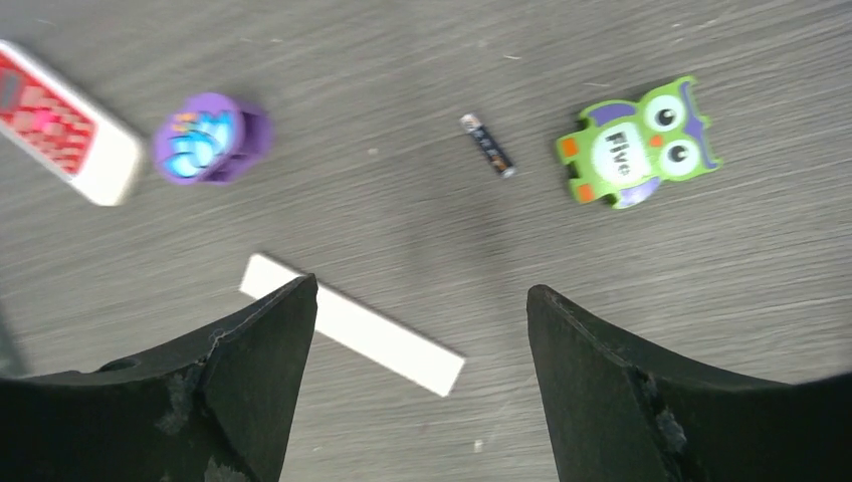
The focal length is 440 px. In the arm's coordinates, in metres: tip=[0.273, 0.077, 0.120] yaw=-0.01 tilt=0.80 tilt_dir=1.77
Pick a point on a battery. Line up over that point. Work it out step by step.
Battery: pixel (498, 160)
Going straight down, the gripper lands at: (464, 251)
Gap right in the image ~ 0.020 m
Gap up in the image ~ 0.053 m
Image right, in the arm's axes = (cos(yaw), sin(yaw)) = (cos(-0.01), sin(-0.01)) = (1.000, -0.010)
Image up, in the arm's axes = (-sin(yaw), cos(yaw)) = (0.010, 1.000)
Move = gap right * image right + gap up * image up = 0.020 * (1.000, -0.010) + 0.053 * (0.010, 1.000) = (0.021, 0.053) m
Target = tip + move = (0.273, 0.077) + (0.021, 0.053) = (0.294, 0.130) m
Distance to move = sqrt(0.021**2 + 0.053**2) = 0.057 m
Lined up before the move (within 0.02 m)? 0.057 >= 0.02, so no
